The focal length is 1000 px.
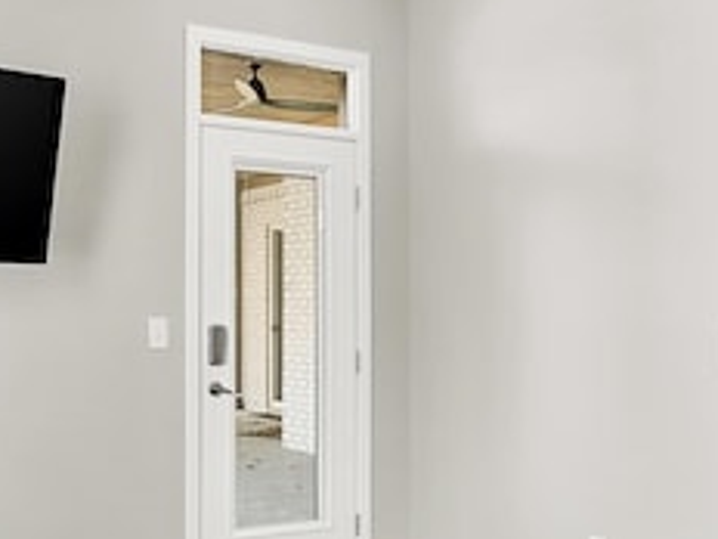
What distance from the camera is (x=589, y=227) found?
13.6ft

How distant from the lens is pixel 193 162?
4275mm

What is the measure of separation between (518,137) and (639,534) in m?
1.69

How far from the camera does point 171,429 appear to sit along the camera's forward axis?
418 cm

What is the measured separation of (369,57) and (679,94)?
1592mm

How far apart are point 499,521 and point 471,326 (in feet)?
2.83

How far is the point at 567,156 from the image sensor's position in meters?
4.24

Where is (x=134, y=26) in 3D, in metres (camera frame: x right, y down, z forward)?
(-0.95, -1.02, 4.15)

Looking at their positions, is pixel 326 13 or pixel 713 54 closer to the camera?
pixel 713 54

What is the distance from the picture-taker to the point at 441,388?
479 cm

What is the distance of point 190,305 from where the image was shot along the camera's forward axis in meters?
4.26

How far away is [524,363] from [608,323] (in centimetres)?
47

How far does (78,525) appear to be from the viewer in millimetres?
3914

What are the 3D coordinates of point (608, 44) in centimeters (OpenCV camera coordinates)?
(93, -86, 407)

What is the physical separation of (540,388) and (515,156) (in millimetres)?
997

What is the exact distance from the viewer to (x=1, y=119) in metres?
3.53

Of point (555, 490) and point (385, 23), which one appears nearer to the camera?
point (555, 490)

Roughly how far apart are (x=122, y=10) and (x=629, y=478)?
8.95 feet

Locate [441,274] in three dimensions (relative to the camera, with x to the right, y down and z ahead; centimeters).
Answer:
(36, 3, 483)

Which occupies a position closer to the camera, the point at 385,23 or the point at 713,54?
the point at 713,54

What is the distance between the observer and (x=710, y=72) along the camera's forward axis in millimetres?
3706
